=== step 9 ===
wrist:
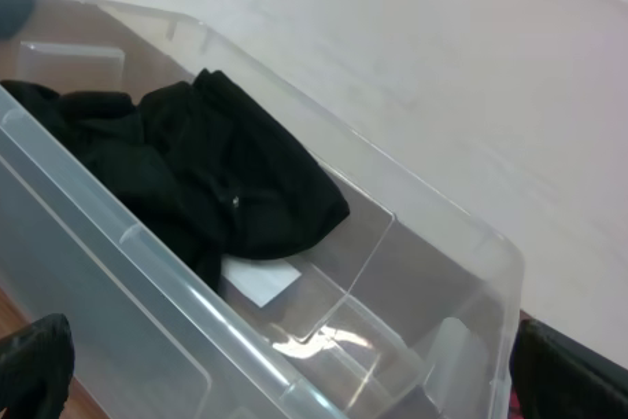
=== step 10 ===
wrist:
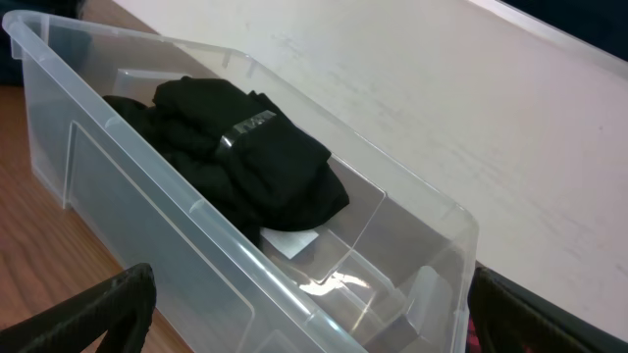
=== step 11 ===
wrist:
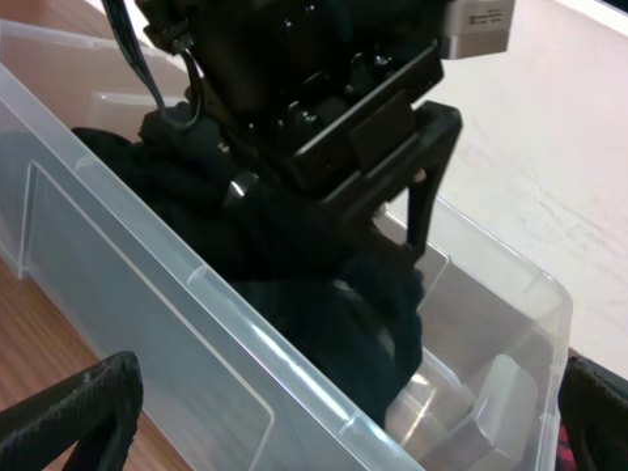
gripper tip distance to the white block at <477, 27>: 14.6 cm.
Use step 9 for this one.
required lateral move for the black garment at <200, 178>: Left.
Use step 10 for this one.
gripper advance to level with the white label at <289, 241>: 21.7 cm.
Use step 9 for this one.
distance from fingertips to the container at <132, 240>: 10.2 cm.
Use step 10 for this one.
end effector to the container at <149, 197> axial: 9.9 cm.
